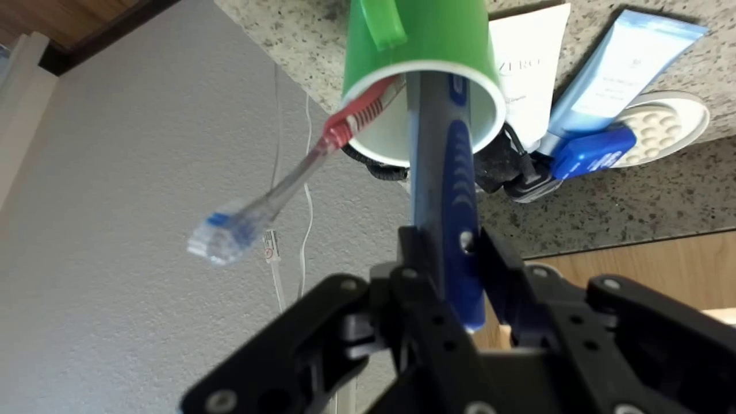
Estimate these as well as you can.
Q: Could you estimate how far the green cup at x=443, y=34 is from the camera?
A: about 168 mm
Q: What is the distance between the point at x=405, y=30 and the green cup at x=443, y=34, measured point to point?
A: about 15 mm
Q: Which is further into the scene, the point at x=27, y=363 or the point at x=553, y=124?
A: the point at x=27, y=363
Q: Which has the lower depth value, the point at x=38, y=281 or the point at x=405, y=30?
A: the point at x=405, y=30
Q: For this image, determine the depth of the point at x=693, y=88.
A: about 299 mm
